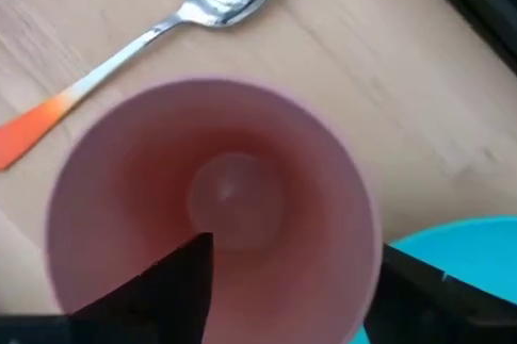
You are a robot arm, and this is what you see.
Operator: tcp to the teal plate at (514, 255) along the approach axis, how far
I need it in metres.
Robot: 0.064
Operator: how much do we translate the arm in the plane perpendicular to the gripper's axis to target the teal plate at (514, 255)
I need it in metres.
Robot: 0.136 to the right / 0.045 down
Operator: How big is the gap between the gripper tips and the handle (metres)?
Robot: 0.163
